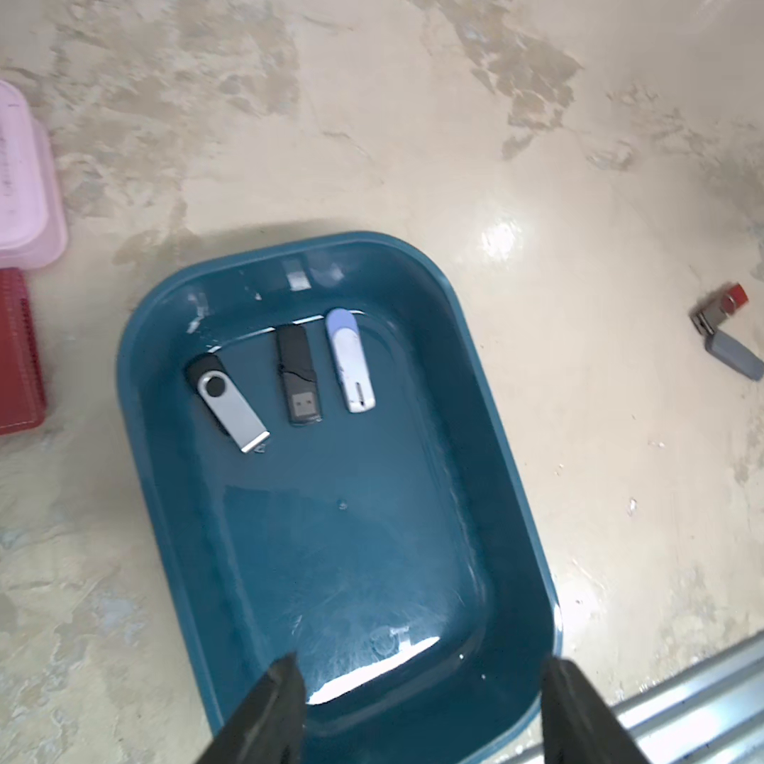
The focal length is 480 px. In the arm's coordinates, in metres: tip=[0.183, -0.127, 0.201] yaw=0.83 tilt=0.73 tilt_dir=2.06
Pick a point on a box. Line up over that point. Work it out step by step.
Box: at (358, 544)
Where the gripper would land: (334, 580)
Offset right in the picture ≈ 0.012 m
Offset up in the picture ≈ 0.019 m
Picture right, in the arm's axes = (cos(yaw), sin(yaw)) = (cos(0.83), sin(0.83)) = (0.675, 0.738)
Picture up, in the arm's axes = (-sin(yaw), cos(yaw)) = (-0.738, 0.675)
Move = offset right × picture right + offset up × picture up = 0.012 × (0.675, 0.738) + 0.019 × (-0.738, 0.675) = (-0.006, 0.022) m
New position = tip + move = (0.183, -0.127) + (-0.006, 0.022) = (0.177, -0.105) m
Length of the move = √((-0.006)² + 0.022²) = 0.023 m
Lined up to begin with (within 0.02 m)? 0.023 ≥ 0.02, so no
